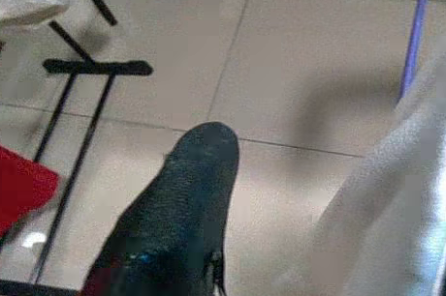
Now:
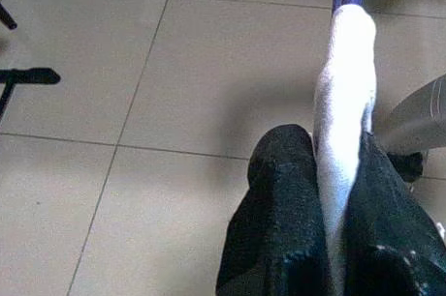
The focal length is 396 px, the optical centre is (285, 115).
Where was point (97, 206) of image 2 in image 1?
hidden
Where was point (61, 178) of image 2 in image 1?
[153, 162]
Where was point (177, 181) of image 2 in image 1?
[256, 170]
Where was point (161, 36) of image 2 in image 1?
[242, 30]
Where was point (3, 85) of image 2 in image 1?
[106, 76]
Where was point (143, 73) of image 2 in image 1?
[225, 65]
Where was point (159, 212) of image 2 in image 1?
[238, 198]
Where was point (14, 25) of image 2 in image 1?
[114, 22]
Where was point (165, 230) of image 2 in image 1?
[243, 216]
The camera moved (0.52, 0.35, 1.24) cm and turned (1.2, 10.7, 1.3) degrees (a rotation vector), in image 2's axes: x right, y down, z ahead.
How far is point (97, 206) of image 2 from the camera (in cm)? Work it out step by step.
Same point in image 1: hidden, so can't triangulate
Depth ~ 94.9 cm
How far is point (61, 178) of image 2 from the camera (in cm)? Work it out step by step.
Same point in image 1: (153, 162)
Lens distortion: small
Corrected for the turn = (153, 162) rotated by (-1.2, -10.7, -1.3) degrees = (65, 179)
Shift in x = 65 - 61 = 4 px, too small to triangulate
Depth ~ 97.6 cm
